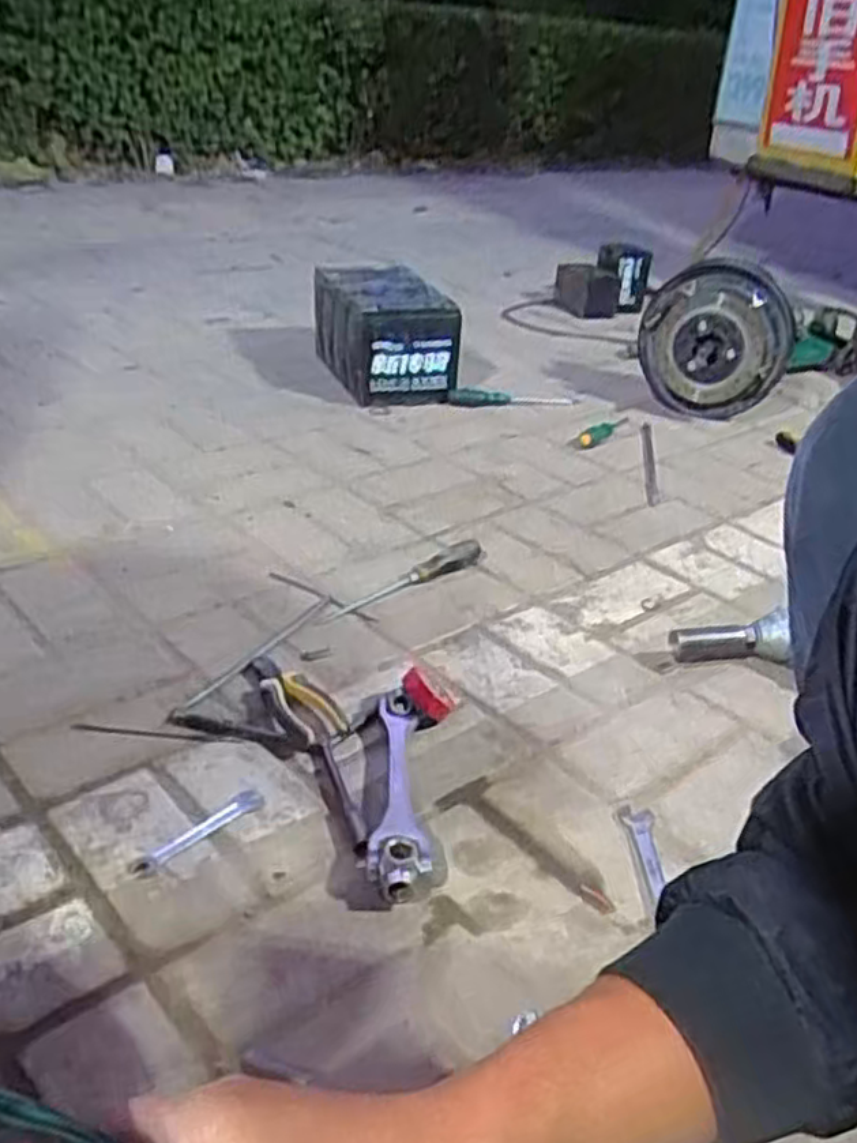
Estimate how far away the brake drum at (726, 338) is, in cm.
164.5
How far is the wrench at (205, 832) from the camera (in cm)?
75.1
